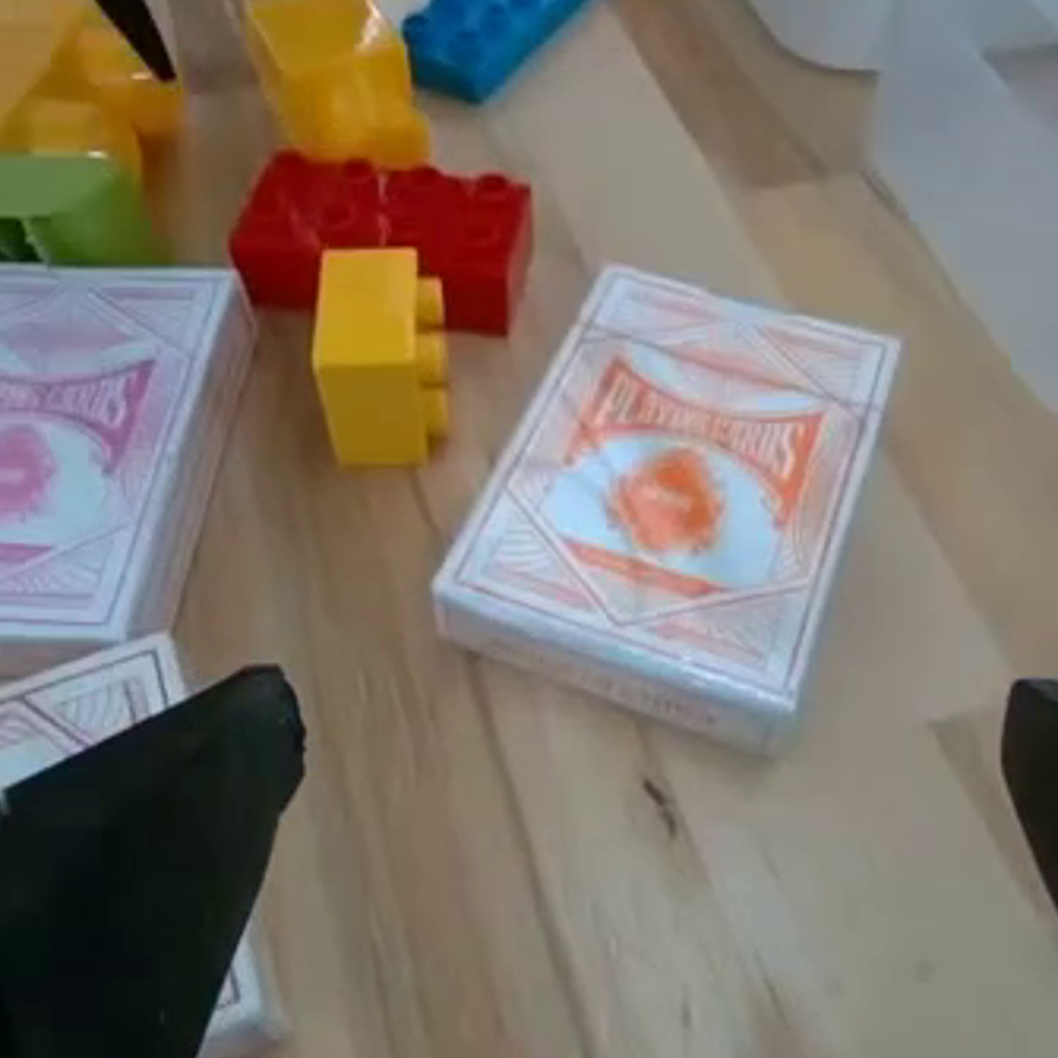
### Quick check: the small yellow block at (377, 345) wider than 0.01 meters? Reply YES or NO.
YES.

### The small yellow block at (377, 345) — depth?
0.195 meters.

